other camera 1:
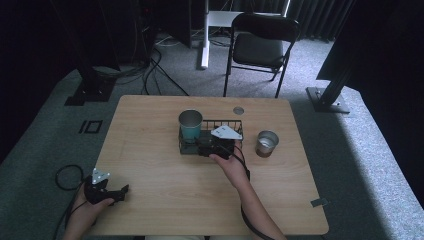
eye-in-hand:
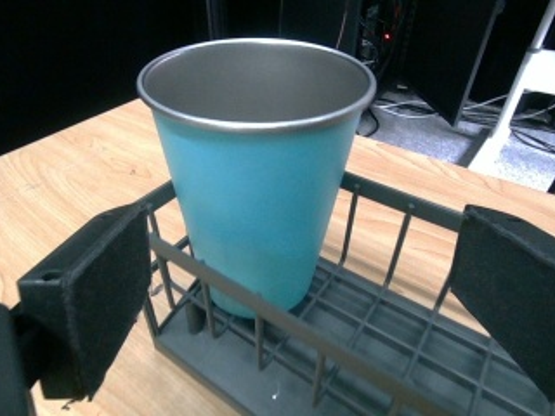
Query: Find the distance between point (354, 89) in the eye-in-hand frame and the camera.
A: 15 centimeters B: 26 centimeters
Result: A
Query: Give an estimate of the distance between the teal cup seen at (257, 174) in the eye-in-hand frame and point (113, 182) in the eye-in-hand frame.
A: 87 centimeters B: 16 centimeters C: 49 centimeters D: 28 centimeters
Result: D
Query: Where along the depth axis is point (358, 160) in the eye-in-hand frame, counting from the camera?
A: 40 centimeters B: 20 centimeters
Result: A
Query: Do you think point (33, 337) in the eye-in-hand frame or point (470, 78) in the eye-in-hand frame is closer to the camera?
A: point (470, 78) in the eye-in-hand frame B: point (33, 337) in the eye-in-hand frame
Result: B
